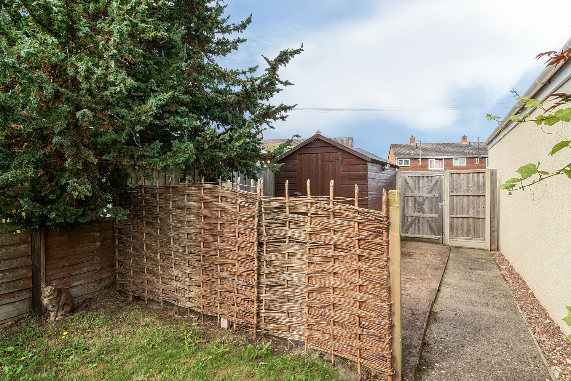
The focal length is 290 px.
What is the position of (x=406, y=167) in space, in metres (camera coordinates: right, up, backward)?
(13.90, 2.65, -32.78)

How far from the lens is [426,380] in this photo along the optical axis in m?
2.61

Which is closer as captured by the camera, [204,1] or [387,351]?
[387,351]

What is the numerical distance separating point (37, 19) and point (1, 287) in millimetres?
3170

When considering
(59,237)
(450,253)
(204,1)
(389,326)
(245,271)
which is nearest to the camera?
(389,326)

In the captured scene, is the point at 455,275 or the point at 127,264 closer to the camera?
the point at 127,264

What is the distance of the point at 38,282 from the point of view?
3.82m

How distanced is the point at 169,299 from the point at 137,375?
4.36ft

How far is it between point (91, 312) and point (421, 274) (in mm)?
5517

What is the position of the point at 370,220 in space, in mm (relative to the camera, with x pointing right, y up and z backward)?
(748, -259, -2506)

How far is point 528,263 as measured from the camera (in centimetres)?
483

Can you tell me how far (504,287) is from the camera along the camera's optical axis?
489cm

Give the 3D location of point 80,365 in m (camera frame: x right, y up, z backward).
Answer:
(-2.07, -1.76, -2.88)

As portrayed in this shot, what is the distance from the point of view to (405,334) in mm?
3326

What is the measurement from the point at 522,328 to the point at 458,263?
3.10 metres

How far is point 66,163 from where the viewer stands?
2951 millimetres

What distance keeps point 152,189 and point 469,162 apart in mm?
35211

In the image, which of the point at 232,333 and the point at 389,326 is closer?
the point at 389,326

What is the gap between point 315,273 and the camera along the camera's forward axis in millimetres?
2816

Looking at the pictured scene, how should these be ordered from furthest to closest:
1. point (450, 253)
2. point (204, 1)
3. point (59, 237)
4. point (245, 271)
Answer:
point (450, 253)
point (204, 1)
point (59, 237)
point (245, 271)

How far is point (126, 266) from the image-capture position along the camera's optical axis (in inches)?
173

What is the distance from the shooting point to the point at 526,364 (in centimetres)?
281

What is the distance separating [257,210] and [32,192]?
2.71 m
